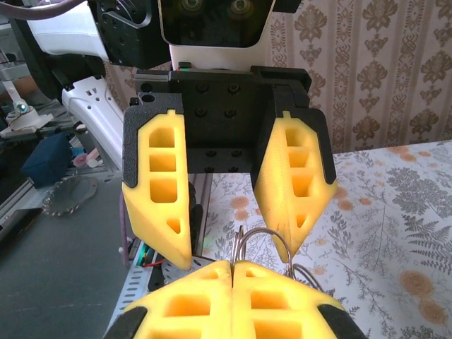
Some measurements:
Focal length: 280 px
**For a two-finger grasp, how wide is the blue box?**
Something like 0.115 meters.

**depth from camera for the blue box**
It's 0.770 meters away.

